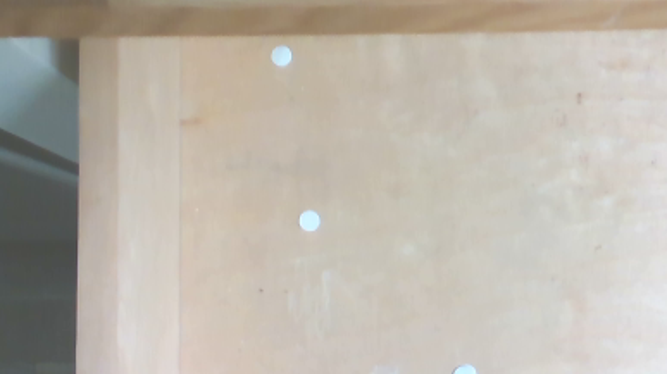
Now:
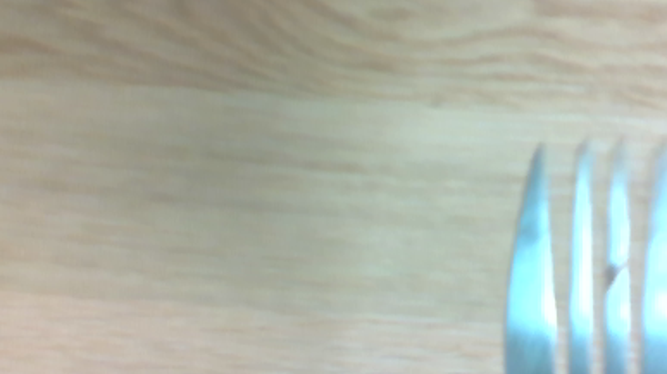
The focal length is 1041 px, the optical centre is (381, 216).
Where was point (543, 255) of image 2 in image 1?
out of view
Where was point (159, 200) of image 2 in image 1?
out of view
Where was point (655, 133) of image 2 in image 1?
out of view
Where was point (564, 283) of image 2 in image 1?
out of view
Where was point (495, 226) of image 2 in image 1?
out of view
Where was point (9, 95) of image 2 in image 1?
out of view
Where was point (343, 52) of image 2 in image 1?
out of view
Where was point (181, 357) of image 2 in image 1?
out of view
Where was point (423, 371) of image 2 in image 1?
out of view
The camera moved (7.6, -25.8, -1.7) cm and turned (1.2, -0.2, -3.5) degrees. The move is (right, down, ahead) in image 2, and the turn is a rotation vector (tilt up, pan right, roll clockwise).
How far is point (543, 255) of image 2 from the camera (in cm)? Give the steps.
In image 1: out of view, so can't triangulate
Depth ≈ 25.2 cm
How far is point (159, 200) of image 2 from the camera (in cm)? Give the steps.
In image 1: out of view, so can't triangulate
Depth ≈ 25.5 cm
